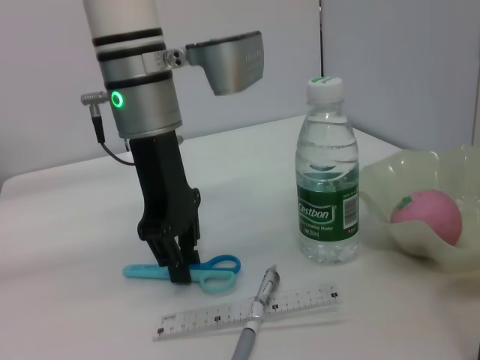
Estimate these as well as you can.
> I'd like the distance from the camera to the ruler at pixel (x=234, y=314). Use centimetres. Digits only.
38.6
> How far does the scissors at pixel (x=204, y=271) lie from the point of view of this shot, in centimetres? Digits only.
44.7
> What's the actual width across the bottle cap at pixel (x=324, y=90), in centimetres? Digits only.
3.1
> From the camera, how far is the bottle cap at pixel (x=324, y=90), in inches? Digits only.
15.4
